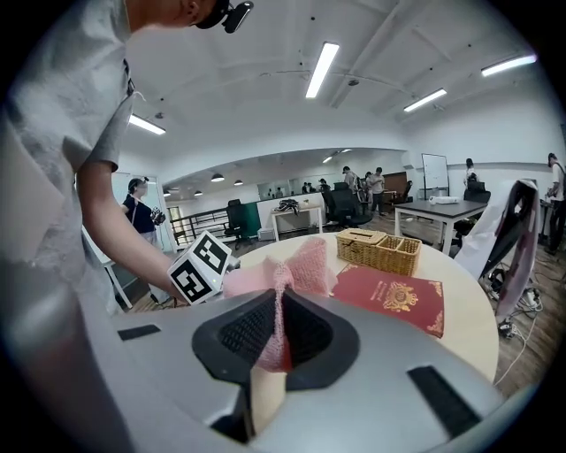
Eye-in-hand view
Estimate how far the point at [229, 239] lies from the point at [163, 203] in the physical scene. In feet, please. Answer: ~7.6 feet
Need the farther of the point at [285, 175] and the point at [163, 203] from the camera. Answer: The point at [285, 175] is the more distant one.
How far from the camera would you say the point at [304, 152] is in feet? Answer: Close to 11.2 feet.
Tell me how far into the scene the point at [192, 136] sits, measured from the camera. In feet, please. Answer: Its depth is about 9.4 feet.
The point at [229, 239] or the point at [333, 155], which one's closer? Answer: Closer: the point at [229, 239]
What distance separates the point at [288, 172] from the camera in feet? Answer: I'd estimate 16.3 feet.
